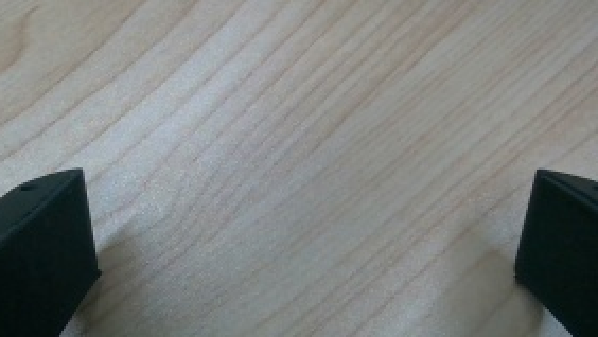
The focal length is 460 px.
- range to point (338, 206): 0.104 m
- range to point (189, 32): 0.123 m
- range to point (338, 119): 0.114 m
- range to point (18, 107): 0.110 m
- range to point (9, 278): 0.062 m
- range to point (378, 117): 0.115 m
